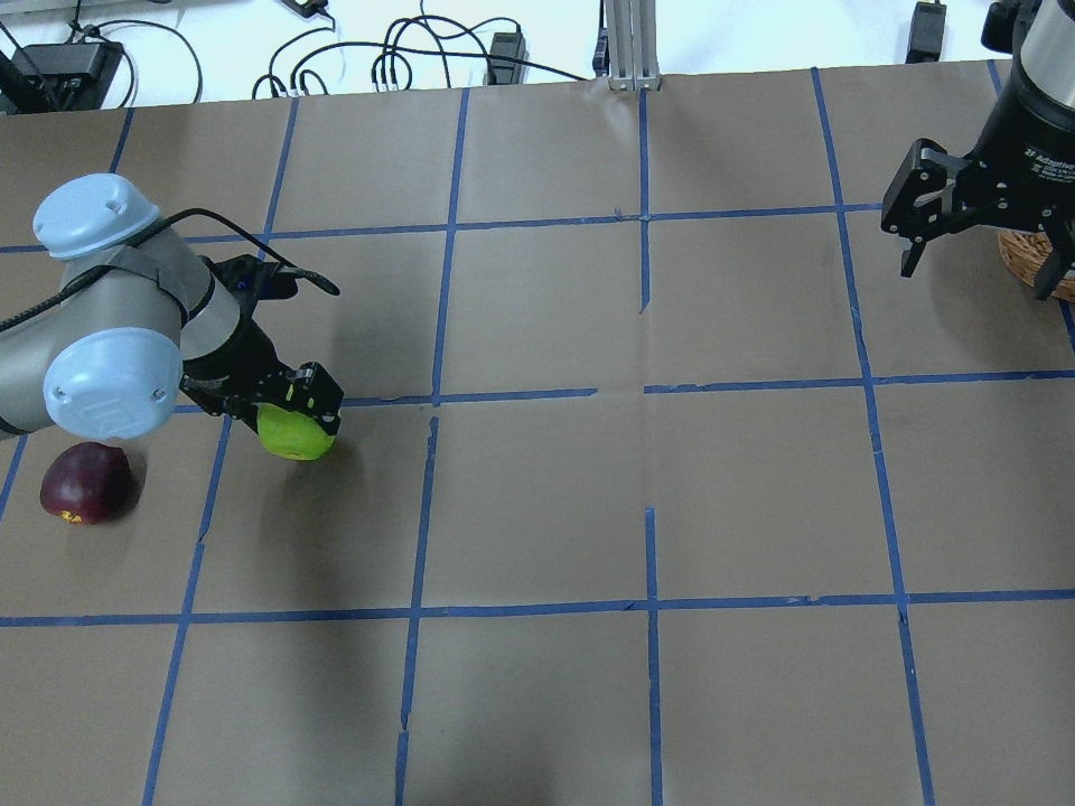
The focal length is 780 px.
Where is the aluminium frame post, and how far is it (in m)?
(632, 25), 0.971 m
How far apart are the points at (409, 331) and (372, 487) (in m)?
0.20
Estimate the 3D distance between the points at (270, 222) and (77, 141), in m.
0.34
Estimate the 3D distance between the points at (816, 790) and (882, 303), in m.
0.52
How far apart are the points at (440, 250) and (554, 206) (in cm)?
15.4
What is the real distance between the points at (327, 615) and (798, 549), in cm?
48.6
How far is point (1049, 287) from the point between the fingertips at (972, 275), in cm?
5.0
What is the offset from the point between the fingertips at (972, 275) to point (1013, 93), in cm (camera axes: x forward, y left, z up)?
-14.0, 3.9, 7.4
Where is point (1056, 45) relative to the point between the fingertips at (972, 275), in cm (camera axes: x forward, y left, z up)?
-18.2, 3.9, 8.0
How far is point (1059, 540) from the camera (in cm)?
79.4
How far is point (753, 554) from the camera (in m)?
0.80
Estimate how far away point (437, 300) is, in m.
0.94
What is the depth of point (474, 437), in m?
0.87
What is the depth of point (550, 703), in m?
0.75
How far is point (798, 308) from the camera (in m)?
0.92
